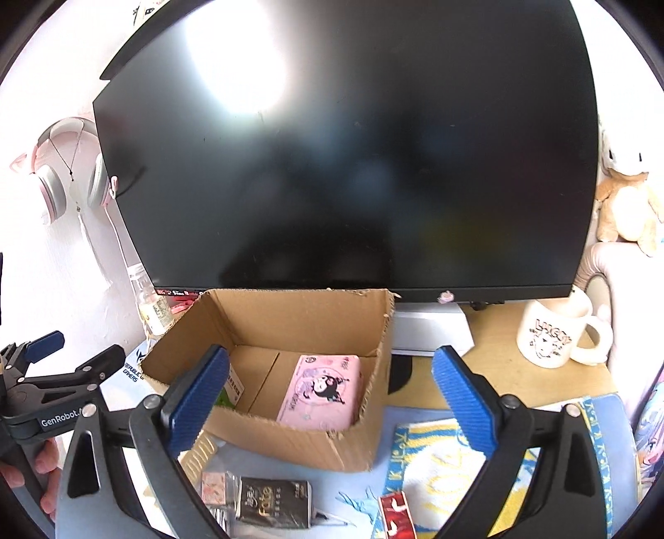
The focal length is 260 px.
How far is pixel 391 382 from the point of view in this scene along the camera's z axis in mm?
275

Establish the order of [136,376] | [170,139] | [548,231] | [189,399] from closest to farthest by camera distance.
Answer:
1. [189,399]
2. [548,231]
3. [170,139]
4. [136,376]

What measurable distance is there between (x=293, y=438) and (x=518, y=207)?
0.845ft

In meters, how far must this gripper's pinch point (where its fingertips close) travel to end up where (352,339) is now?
0.172

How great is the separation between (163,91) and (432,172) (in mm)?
290

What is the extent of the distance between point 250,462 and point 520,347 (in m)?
0.353

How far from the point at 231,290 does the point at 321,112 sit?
22.7 centimetres

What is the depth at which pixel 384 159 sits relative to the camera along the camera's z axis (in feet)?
0.619

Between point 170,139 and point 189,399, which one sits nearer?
point 189,399

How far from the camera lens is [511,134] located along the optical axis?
0.145 meters

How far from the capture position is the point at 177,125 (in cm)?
20.1

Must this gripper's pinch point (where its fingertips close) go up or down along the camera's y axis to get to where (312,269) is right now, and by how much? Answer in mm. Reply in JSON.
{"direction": "up", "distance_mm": 44}

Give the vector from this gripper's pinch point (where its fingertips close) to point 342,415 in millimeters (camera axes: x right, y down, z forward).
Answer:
(9, 83, 67)

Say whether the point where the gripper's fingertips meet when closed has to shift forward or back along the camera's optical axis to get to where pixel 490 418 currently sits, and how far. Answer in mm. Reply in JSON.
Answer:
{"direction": "back", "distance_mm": 73}

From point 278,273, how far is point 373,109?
194mm

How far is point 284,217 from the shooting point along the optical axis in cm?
24.1

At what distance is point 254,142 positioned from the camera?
0.663 ft

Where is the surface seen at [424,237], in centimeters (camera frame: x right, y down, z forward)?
(8.5, -3.5, 21.9)

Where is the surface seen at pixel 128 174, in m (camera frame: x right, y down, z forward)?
(-0.277, -0.140, 0.248)

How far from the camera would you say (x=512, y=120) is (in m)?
0.137

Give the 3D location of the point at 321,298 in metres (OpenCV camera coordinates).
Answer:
(-0.010, 0.024, 0.273)

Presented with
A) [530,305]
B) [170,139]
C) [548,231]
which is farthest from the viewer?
[530,305]

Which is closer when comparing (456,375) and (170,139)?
(456,375)

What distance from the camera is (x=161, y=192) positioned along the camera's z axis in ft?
0.834

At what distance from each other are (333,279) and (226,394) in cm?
17.6

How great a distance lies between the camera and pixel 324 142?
0.191 meters
